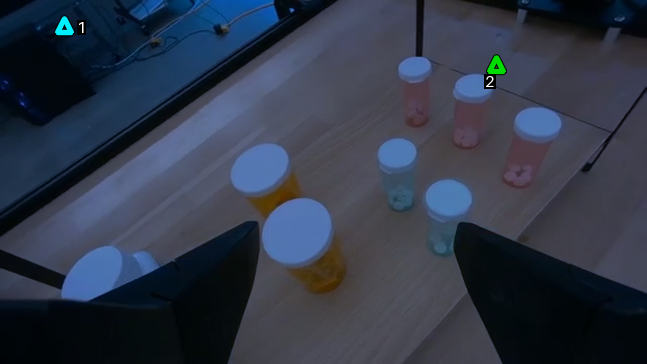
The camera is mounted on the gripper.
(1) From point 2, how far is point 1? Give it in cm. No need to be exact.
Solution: 320 centimetres
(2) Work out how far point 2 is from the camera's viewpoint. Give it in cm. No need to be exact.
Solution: 41 centimetres
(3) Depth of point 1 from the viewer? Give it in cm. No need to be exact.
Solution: 247 centimetres
